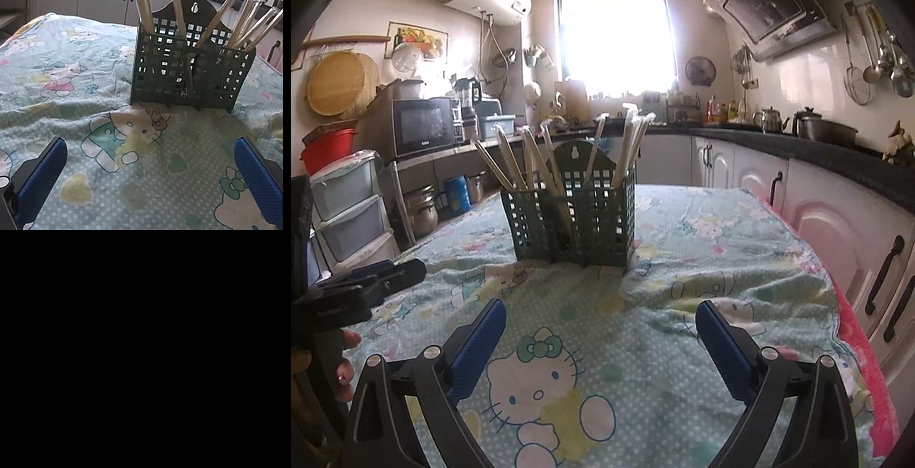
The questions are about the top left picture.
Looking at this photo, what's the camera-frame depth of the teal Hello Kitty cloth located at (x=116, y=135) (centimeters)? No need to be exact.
About 24 centimeters from the camera.
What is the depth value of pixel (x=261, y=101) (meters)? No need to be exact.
Roughly 0.37 meters.
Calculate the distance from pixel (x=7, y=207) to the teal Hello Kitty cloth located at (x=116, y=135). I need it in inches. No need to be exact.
Around 7 inches.
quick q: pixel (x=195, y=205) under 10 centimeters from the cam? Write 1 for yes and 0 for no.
0
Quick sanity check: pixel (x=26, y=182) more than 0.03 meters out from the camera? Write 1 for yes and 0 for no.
1
